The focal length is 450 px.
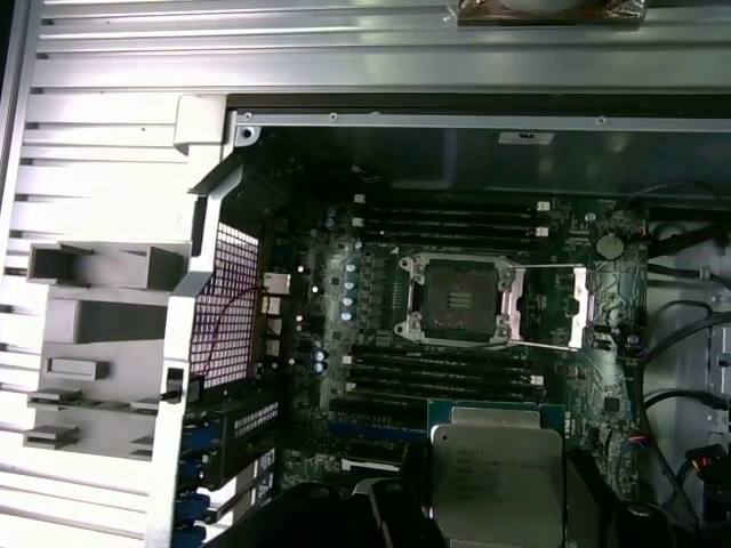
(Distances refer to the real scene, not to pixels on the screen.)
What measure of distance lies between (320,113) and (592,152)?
156mm

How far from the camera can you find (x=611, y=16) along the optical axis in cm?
37.3

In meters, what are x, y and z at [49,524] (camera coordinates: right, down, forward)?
(-0.290, 0.224, 0.414)

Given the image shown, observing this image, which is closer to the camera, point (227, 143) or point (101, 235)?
point (227, 143)

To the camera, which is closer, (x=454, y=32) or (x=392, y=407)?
(x=392, y=407)

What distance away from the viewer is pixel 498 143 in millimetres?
262

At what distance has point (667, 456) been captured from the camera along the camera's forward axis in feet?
1.08

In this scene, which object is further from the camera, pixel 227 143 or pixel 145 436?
pixel 145 436

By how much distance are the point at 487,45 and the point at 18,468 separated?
1.906 feet

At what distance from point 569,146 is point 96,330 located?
0.31m

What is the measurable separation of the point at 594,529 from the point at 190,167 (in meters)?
0.24

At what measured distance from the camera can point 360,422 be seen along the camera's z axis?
0.36m

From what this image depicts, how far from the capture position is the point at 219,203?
0.854 ft

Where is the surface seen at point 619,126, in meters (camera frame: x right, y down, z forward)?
(0.124, -0.076, 0.218)

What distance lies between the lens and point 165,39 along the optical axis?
44.5 centimetres

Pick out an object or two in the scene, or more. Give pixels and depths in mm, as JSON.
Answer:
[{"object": "cpu", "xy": [497, 470], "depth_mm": 143}]

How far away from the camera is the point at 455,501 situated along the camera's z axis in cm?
14.3

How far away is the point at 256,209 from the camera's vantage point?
0.32 meters
